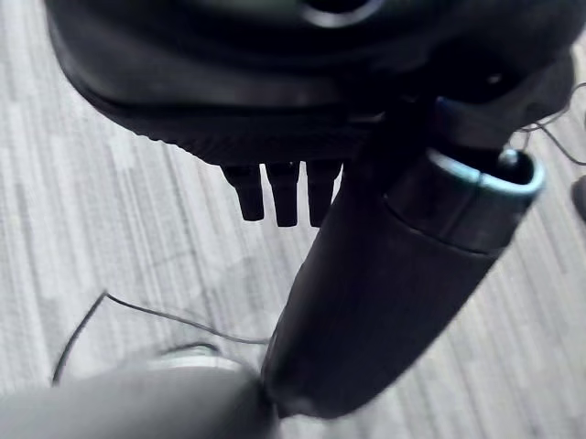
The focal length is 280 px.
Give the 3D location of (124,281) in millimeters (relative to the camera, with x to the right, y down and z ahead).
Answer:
(-393, 109, 606)

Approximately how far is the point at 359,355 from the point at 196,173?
2.235 feet

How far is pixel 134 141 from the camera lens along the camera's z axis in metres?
0.654

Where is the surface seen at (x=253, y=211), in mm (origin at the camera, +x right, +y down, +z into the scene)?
(-35, -13, 182)

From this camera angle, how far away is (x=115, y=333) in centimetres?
58.6

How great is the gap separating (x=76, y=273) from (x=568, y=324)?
1.292m

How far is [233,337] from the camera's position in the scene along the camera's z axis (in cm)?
62.1

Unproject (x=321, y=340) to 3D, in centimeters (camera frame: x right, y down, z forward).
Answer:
(0.4, 2.6, 6.6)

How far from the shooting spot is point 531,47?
0.040 meters

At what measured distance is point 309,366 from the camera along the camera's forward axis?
0.071 metres

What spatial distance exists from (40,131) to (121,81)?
2.781 feet

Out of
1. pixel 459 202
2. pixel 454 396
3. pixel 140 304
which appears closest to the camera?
pixel 459 202

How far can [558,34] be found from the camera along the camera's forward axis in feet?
0.132

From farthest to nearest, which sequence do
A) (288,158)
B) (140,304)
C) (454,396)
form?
(454,396) → (140,304) → (288,158)

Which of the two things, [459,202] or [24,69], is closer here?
[459,202]

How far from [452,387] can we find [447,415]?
6.9 centimetres

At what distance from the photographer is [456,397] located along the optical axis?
71.2 cm

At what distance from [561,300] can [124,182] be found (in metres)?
1.221

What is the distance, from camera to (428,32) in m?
0.038

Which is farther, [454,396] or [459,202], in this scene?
[454,396]

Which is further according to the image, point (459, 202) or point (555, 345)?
point (555, 345)

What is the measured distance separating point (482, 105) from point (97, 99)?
0.211 ft

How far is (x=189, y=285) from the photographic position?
622 mm
